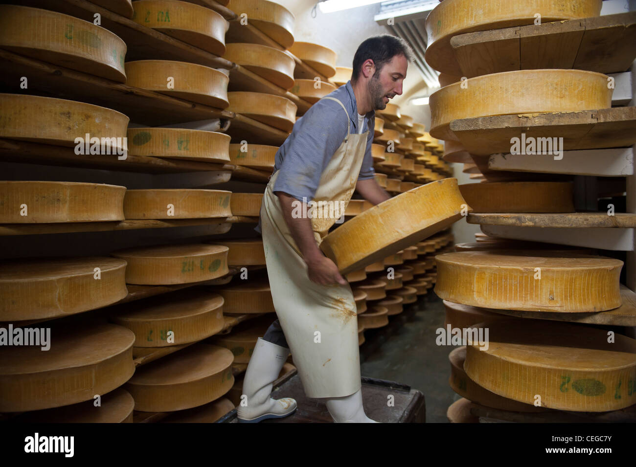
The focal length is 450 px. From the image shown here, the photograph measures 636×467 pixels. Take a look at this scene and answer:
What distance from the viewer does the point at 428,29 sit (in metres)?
1.77

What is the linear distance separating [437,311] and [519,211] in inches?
160

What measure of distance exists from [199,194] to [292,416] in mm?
1077

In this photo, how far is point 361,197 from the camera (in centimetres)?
452

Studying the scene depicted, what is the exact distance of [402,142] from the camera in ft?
16.5

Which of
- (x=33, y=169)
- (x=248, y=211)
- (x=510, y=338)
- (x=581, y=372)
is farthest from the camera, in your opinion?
(x=248, y=211)

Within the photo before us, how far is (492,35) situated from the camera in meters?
1.51

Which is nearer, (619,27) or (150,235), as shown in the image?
(619,27)

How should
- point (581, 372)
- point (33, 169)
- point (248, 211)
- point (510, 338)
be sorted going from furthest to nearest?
point (248, 211) > point (33, 169) > point (510, 338) > point (581, 372)

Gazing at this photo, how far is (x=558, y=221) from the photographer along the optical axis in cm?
146

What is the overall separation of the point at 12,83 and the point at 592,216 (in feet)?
7.08

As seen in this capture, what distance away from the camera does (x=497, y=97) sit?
4.82 ft

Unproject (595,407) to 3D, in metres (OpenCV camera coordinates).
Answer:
(0.85, 0.53, 1.37)

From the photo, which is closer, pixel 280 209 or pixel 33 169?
pixel 280 209

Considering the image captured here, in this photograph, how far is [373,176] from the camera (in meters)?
2.18

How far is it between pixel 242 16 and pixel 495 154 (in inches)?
59.6

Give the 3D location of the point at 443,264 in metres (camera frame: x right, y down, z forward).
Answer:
(0.45, 0.11, 1.58)

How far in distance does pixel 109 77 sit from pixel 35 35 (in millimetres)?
319

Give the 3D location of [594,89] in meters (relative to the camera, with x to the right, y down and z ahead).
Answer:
(0.90, -0.47, 1.45)

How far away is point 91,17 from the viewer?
1.71m

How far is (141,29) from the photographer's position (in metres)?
1.86

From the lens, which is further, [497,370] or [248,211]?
[248,211]

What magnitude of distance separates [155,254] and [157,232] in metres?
0.59
